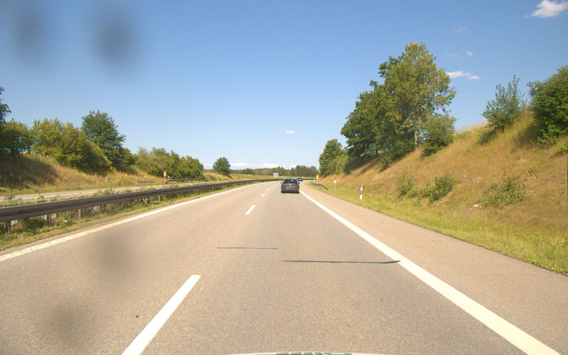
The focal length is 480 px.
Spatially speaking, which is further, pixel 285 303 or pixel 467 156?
pixel 467 156

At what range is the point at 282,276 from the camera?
287 inches

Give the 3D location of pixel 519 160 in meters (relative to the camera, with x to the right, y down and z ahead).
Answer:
(11.87, -0.70, 24.63)

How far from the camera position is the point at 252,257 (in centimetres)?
895

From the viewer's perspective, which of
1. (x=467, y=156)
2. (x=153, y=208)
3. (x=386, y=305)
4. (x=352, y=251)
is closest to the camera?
(x=386, y=305)

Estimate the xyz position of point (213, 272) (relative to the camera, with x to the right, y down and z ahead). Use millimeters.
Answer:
(-1188, 1472, 7559)

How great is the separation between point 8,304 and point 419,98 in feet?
160

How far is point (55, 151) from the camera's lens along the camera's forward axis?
56.2 meters

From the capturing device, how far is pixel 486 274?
7.67 m

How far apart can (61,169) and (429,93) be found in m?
40.7

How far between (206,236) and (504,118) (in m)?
25.9

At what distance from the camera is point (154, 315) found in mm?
5281

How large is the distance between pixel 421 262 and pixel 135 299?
526 cm

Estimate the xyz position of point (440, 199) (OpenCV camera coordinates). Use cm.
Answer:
(865, 135, 2715)

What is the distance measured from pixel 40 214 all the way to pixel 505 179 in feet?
60.6

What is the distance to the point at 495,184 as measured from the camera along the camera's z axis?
22.8m

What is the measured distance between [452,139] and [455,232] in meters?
31.0

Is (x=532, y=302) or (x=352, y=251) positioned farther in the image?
(x=352, y=251)

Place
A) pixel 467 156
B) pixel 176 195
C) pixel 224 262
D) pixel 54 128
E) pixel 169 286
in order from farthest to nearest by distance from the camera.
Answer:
1. pixel 54 128
2. pixel 467 156
3. pixel 176 195
4. pixel 224 262
5. pixel 169 286

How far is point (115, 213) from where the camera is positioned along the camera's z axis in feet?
54.8

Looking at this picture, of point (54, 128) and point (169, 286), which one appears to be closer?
point (169, 286)

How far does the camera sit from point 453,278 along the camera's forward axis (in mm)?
7365

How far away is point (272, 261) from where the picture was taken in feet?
28.3
